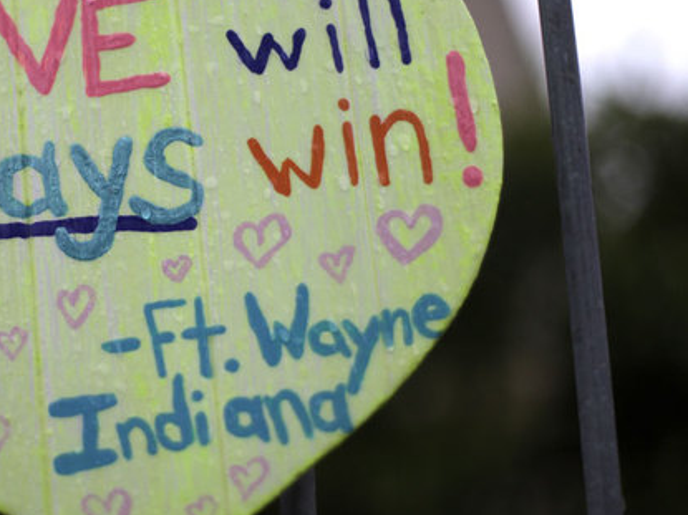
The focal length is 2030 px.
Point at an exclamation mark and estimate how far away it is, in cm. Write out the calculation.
Position in the image: (463, 113)
Edges: (453, 50), (476, 186)
Apparent span = sqrt((476 - 453)**2 + (186 - 50)**2) = 138 px
Real span ~ 5.4 cm
Distance = focal length * real span / apparent span = 2030 * 5.4 / 138 = 79.4 cm
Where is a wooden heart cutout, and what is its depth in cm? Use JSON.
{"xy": [120, 216], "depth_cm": 79.3}
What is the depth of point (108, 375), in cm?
78.8
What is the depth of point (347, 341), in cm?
78.9
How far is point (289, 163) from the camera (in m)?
0.792
